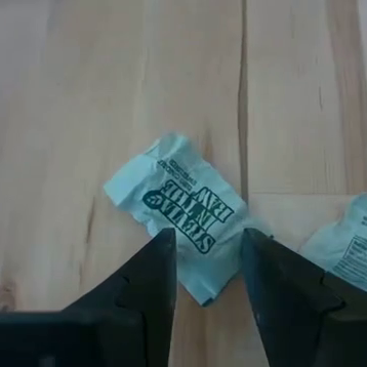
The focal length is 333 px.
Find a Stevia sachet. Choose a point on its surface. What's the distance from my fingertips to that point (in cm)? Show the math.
Where the fingertips would meet: at (212, 243), depth ≈ 11.0 cm
Stevia sachet: at (180, 211), depth ≈ 11.0 cm
Ahead = object depth − fingertip depth = 11.0 − 11.0 = 0.0 cm
Right of the fingertips ≈ -1.0 cm
Down from the fingertips ≈ -1.0 cm
Total distance = √(ahead² + right² + down²) = √(0.0² + (-1.0)² + (-1.0)²) = 1.4 cm
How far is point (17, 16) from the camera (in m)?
0.143
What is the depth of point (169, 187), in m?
0.113
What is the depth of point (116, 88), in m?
0.128
